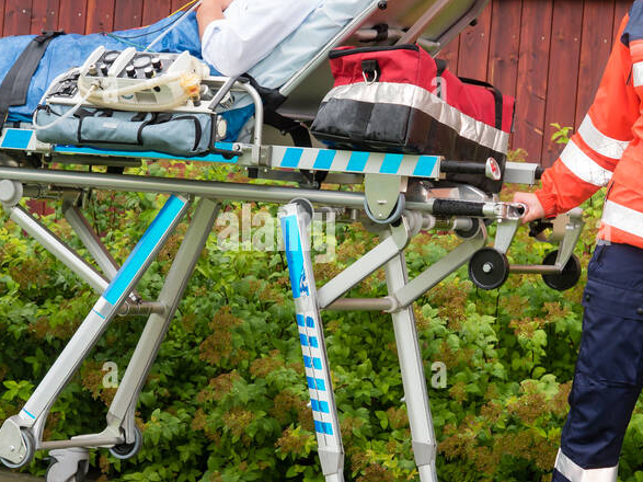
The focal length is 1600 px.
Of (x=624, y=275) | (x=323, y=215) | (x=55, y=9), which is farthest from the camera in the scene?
(x=55, y=9)

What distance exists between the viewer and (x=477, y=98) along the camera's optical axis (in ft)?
16.4

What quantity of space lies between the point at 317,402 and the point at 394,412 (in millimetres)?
960

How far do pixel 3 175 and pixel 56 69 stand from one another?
1.29ft

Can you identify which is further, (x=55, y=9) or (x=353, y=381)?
(x=55, y=9)

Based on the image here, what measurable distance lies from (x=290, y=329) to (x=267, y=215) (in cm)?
59

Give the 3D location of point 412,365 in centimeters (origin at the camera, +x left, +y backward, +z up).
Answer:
(-27, -473, -37)

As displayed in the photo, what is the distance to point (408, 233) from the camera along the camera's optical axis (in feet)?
14.6

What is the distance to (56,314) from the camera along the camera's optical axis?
6.18 m

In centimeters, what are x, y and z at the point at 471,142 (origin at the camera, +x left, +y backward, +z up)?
(-43, -460, 28)

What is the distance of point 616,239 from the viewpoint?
4.34 meters

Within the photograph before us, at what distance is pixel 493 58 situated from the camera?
28.9ft

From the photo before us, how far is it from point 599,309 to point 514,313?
1263 mm

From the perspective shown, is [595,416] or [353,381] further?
[353,381]

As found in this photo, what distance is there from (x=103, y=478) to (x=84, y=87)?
2043 mm

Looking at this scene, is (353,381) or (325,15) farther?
(353,381)

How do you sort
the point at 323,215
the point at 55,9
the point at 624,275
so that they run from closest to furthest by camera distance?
the point at 624,275, the point at 323,215, the point at 55,9

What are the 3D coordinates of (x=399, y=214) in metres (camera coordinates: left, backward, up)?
(-0.21, -4.39, 0.07)

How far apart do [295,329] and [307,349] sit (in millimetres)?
1473

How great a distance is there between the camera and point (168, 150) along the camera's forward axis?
4510mm

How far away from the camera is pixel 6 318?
20.6 feet

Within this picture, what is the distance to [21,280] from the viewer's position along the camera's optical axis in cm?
646

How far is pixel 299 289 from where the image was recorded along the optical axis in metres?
4.56
